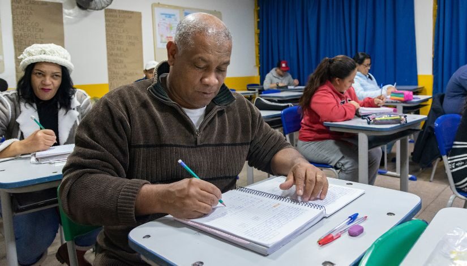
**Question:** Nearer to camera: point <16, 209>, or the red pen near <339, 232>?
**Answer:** The red pen near <339, 232>.

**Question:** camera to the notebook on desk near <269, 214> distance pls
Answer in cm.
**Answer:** 107 cm.

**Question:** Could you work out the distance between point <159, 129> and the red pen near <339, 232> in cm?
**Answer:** 46 cm.

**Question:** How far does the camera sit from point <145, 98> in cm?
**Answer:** 122 cm.

